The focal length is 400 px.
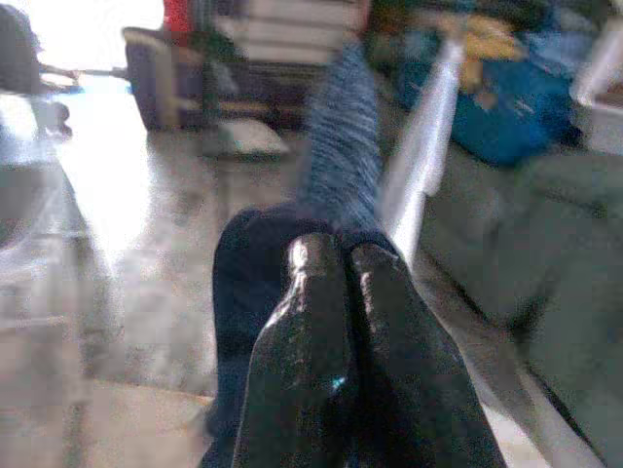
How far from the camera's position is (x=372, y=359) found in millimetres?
61

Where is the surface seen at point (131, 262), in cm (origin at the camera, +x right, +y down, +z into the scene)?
(-52.8, 8.5, 113.1)

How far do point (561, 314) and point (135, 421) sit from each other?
3.151ft

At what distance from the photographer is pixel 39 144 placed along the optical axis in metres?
0.732

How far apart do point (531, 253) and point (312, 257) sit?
102.9 centimetres

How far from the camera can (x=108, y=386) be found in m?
0.850

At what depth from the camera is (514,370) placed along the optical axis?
3.404ft

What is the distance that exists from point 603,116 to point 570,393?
2.125 ft

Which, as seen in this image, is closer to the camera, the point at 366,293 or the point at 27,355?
the point at 366,293

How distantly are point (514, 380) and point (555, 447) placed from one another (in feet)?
0.534

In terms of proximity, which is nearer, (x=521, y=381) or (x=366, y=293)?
(x=366, y=293)

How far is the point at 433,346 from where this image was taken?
0.061 meters

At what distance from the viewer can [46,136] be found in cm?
71.7

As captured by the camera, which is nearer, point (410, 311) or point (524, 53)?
point (410, 311)

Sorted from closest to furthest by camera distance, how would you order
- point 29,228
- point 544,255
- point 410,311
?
point 410,311 → point 29,228 → point 544,255

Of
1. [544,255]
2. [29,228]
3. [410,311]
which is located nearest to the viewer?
[410,311]

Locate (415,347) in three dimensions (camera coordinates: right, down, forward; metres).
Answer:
(0.015, 0.017, 0.060)

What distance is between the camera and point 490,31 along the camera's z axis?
111.8 centimetres

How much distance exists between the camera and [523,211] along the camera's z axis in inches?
37.69

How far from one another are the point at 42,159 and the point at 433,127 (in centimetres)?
71.6

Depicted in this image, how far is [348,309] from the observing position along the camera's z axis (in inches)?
2.72

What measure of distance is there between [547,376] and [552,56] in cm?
77.8

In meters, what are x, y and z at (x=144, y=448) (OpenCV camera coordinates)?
(-0.338, 0.424, 0.773)
